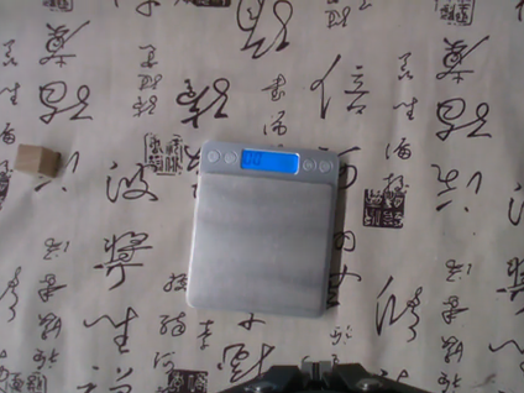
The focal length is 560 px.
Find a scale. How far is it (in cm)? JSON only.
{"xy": [266, 193], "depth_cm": 41.0}
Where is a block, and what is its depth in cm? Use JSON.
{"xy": [35, 160], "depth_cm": 40.5}
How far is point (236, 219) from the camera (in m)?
0.410
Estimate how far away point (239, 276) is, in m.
0.411
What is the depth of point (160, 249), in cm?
42.0
